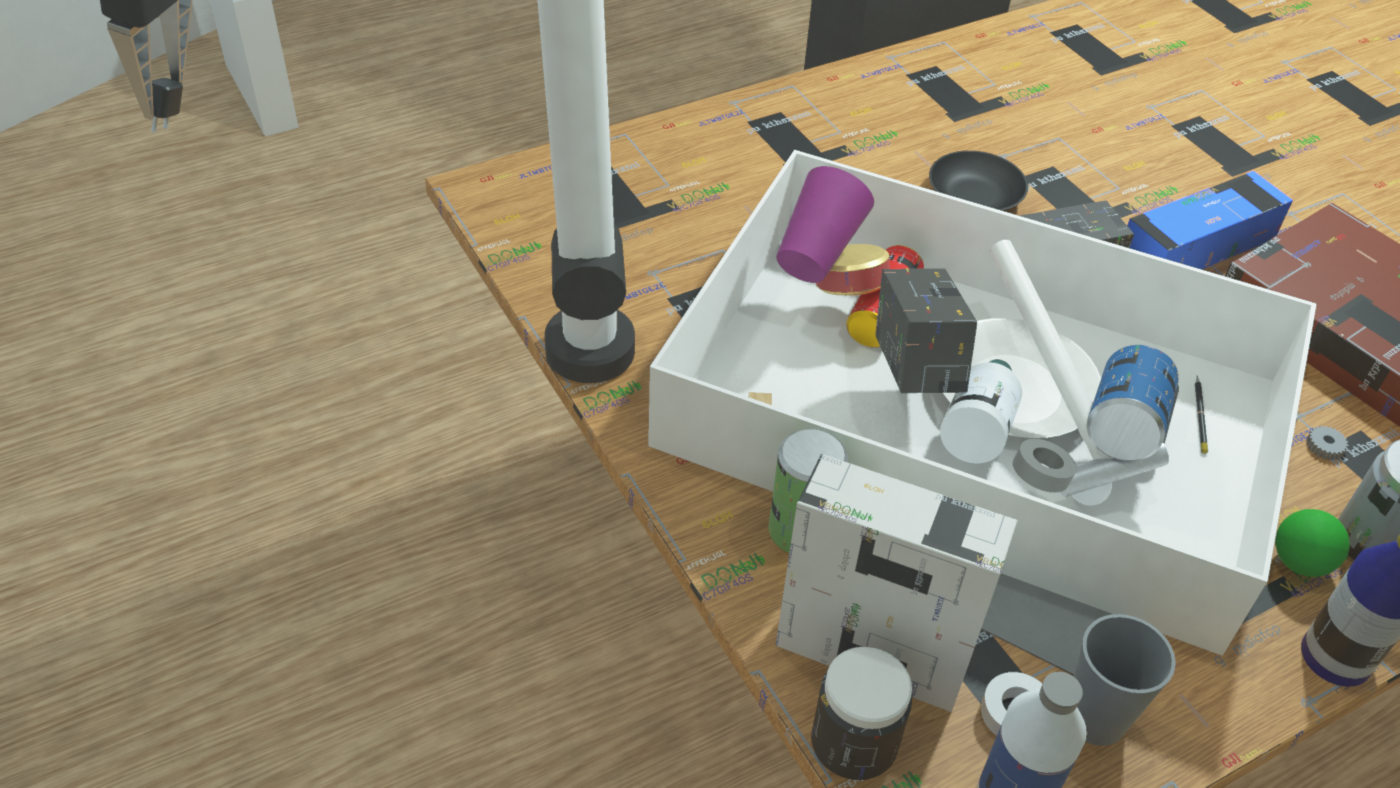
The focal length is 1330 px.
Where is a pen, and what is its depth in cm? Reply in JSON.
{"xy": [1201, 416], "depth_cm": 145.7}
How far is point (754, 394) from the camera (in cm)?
142.7
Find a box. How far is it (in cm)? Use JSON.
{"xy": [1212, 222], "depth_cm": 160.7}
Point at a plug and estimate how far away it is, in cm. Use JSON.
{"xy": [165, 100], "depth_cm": 119.9}
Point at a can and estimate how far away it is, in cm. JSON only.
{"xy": [1133, 403], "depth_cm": 128.0}
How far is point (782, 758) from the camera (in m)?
2.034
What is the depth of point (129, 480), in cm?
235.1
